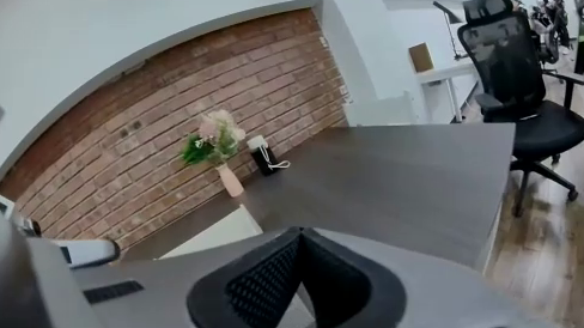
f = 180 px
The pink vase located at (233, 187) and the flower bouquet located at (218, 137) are 21.6 cm apart.
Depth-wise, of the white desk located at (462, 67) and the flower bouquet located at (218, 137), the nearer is the flower bouquet.
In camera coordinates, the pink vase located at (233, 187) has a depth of 66.8 cm.
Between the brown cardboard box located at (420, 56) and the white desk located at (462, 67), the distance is 37.9 cm.
